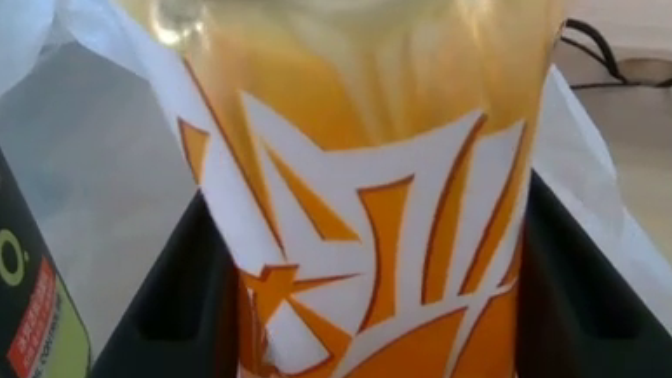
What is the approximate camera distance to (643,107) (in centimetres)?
31.1

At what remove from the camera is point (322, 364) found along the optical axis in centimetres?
8.6

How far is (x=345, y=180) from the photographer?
73 mm

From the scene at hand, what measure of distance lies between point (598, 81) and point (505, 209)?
11.85 inches

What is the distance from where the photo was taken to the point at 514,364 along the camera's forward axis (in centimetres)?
9.6

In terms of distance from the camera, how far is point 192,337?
84mm

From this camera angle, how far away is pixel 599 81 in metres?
0.34

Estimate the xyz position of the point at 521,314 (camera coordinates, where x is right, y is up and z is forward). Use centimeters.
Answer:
(3.1, -2.1, 9.5)

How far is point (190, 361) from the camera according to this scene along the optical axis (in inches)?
2.96

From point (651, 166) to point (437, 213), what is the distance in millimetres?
230

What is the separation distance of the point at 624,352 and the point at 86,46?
6.38 inches

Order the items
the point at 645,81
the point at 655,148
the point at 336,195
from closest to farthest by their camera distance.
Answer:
the point at 336,195
the point at 655,148
the point at 645,81

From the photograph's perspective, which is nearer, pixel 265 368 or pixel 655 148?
pixel 265 368

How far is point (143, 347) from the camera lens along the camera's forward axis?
77 millimetres

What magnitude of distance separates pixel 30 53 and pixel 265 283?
0.14m

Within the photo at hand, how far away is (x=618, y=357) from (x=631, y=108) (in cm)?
27.3

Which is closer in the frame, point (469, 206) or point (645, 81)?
point (469, 206)

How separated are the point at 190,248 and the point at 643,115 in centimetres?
28.5

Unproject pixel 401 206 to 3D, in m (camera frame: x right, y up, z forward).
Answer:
(0.008, -0.002, 0.075)

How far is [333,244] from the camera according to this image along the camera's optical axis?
0.08m

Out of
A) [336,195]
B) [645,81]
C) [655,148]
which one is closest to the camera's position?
[336,195]

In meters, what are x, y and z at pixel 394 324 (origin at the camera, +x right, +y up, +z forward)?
(0.008, -0.020, 0.083)

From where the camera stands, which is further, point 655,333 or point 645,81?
point 645,81
